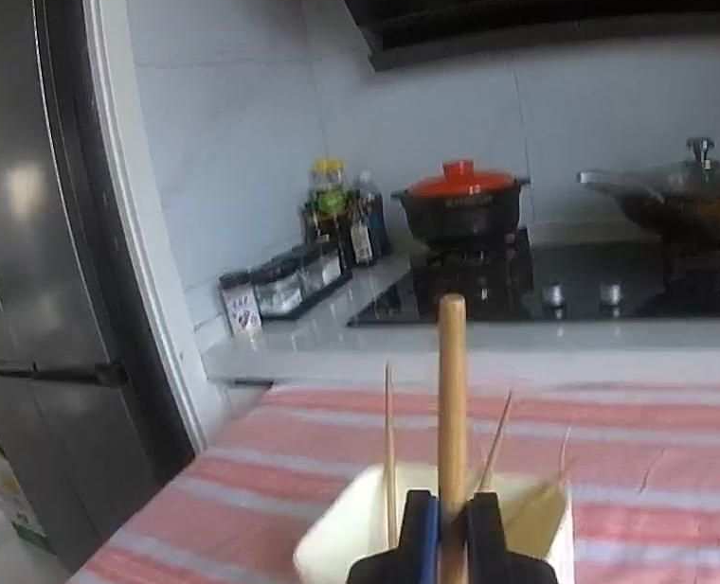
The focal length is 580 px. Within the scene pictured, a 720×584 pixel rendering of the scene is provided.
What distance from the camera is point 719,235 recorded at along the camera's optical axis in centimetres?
74.8

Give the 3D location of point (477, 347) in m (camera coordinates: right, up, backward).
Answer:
(0.157, -0.075, -0.772)

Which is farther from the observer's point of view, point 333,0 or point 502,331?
point 333,0

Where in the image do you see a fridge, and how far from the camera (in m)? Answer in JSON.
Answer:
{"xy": [5, 229], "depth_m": 1.102}

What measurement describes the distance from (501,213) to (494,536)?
935mm

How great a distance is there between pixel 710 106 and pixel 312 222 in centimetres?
89.2

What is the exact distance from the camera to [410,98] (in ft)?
4.225

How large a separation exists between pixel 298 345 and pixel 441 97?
676 mm

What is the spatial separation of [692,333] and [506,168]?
668 millimetres

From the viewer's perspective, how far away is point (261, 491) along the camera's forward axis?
64.1 centimetres

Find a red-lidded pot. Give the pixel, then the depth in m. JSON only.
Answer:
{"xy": [464, 201], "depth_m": 0.957}

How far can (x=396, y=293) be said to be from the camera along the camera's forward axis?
105.6cm

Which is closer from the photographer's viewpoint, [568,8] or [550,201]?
[568,8]

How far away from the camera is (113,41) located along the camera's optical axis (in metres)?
0.817

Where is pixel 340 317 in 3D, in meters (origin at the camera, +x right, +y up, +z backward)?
(-0.034, -0.044, -1.018)

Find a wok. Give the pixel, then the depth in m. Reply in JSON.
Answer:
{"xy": [692, 201], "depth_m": 0.728}

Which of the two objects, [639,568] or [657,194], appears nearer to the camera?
[639,568]

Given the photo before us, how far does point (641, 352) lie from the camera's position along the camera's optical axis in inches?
25.95

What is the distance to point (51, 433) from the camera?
128.2 centimetres

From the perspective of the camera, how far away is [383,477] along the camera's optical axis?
424 mm

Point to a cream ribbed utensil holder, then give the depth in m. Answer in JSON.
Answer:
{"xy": [336, 546], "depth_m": 0.377}
